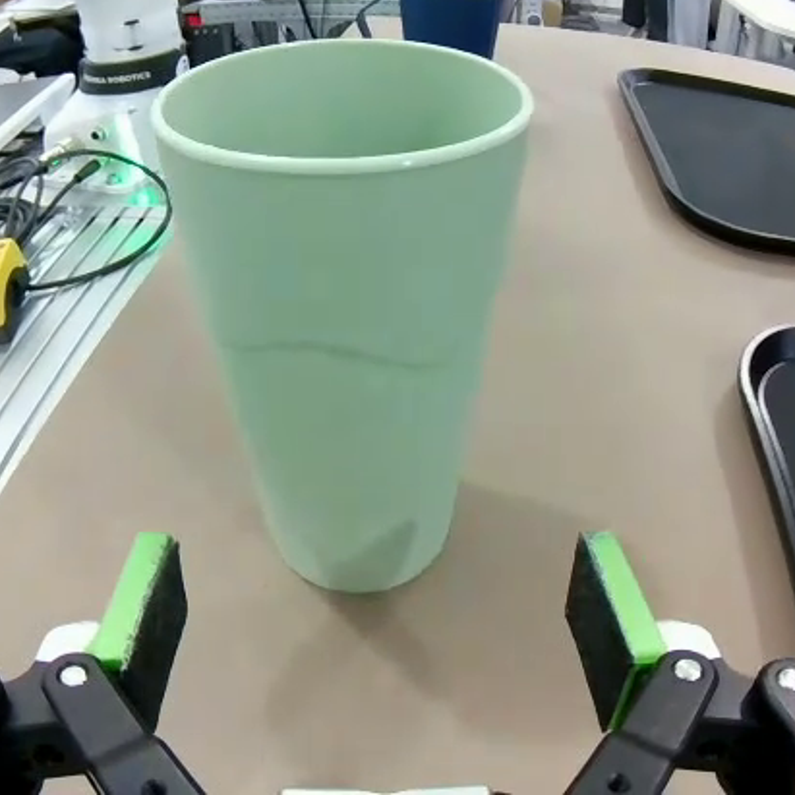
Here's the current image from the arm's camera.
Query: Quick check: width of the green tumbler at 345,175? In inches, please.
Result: Something like 2.8 in.
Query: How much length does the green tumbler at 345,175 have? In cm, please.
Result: Approximately 14.1 cm.
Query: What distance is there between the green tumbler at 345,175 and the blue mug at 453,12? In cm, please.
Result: 39.0 cm or so.
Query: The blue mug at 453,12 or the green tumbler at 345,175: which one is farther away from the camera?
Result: My answer is the blue mug.
